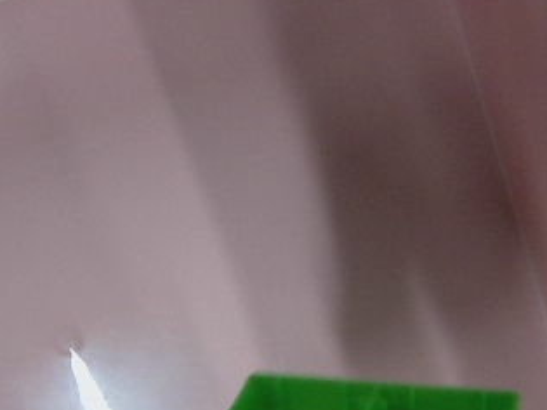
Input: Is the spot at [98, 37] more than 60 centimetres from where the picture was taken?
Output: No
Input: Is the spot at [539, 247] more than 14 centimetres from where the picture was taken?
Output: Yes
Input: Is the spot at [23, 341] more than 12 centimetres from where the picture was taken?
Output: Yes
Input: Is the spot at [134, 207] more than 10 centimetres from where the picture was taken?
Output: Yes
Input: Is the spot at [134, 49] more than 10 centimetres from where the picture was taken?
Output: Yes
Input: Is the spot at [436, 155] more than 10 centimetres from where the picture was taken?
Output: Yes
